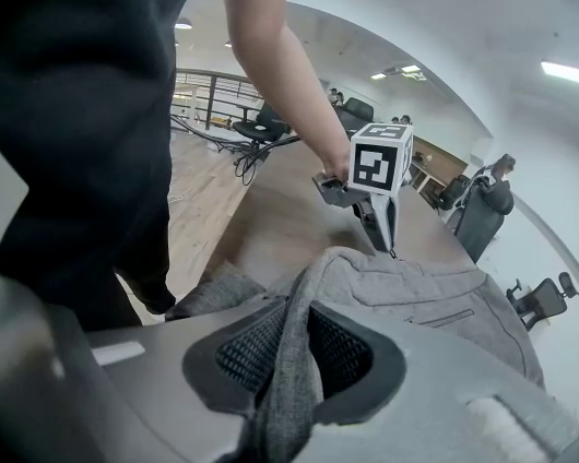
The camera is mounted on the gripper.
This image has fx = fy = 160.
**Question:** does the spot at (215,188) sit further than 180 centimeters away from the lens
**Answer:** no

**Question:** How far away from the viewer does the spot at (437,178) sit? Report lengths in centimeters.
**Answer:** about 270.2 centimeters

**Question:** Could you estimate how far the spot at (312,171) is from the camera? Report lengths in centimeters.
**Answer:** about 44.9 centimeters

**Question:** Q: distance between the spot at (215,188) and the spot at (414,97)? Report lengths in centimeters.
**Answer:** about 593.0 centimeters

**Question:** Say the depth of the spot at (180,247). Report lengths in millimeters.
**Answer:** about 968 millimeters

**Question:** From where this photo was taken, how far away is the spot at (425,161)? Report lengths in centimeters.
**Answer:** about 317.0 centimeters

